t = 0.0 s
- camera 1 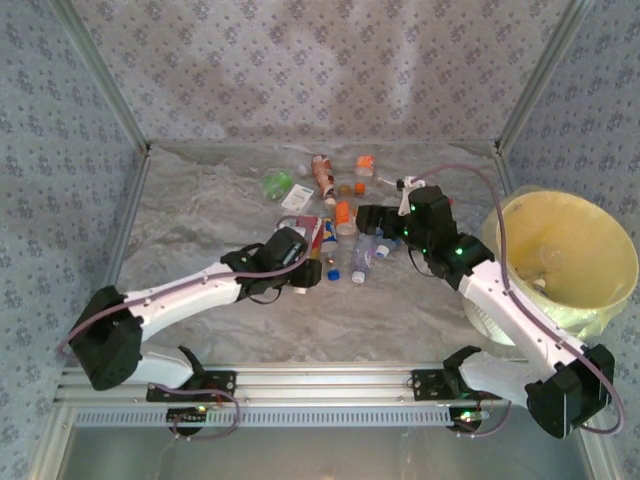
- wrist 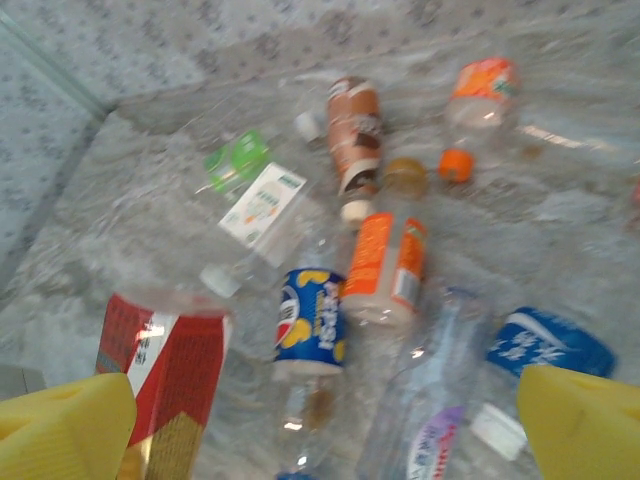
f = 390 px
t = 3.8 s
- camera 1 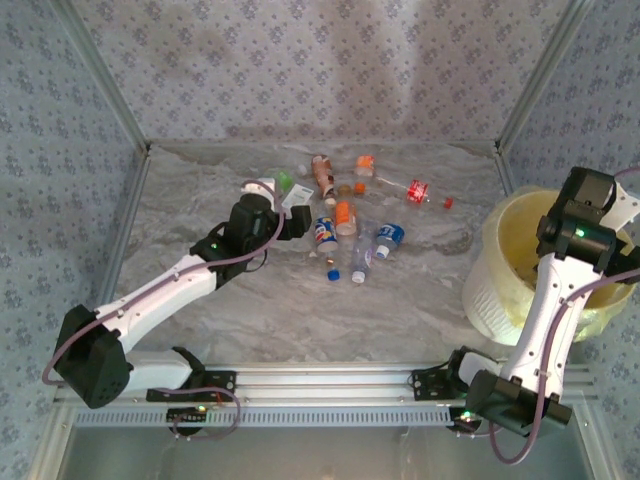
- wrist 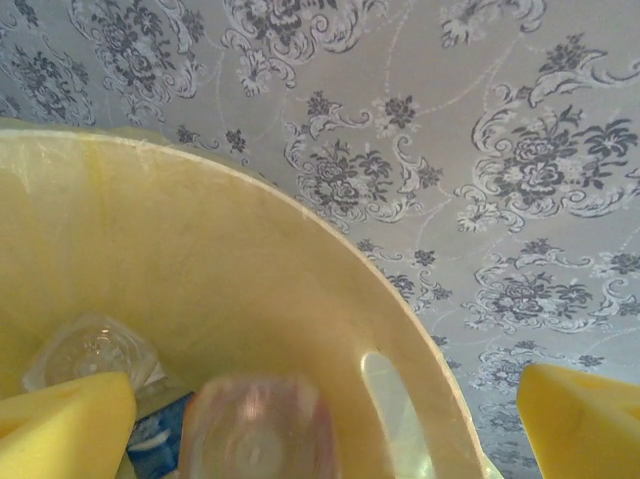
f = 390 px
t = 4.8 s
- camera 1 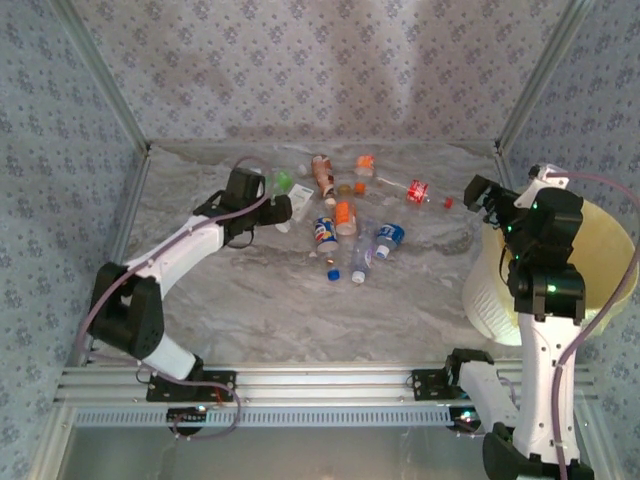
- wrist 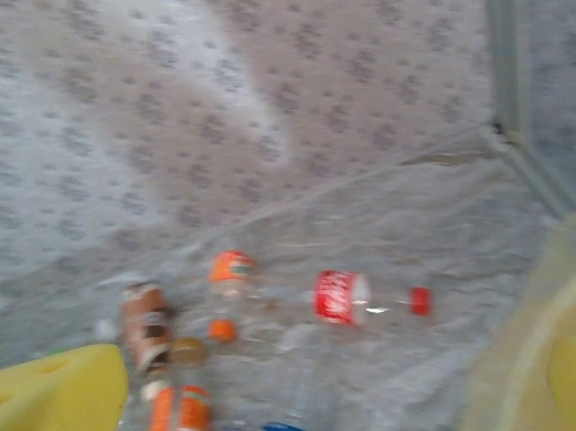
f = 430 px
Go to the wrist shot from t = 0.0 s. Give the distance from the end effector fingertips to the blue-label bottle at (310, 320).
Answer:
21.7 cm.
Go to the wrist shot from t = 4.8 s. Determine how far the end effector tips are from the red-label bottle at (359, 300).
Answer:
39.7 cm.
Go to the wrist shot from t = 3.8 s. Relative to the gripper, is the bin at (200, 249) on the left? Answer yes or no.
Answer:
Yes.
